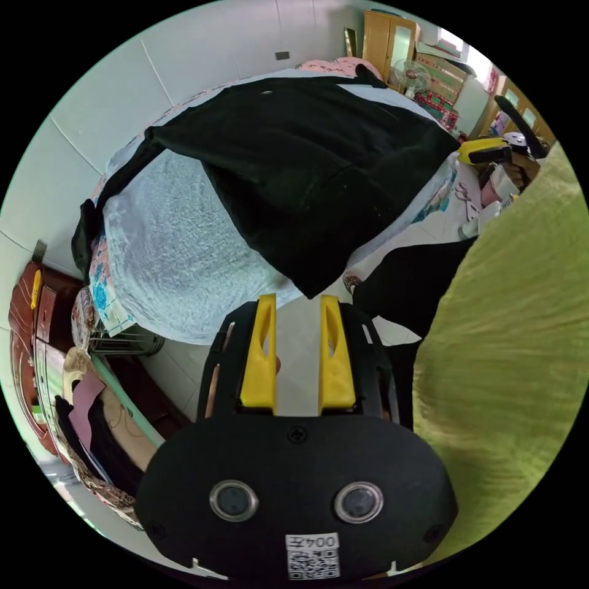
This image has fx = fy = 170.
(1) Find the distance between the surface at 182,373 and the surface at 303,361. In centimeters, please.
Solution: It's about 108.1 cm.
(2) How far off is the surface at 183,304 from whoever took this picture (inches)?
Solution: Its depth is about 9.3 in.
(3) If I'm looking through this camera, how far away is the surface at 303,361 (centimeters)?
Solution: About 119.0 cm.
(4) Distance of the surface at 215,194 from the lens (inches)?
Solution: I'd say 10.1 in.
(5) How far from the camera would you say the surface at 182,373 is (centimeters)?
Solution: It's about 125.6 cm away.
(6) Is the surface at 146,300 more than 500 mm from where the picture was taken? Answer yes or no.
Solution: no
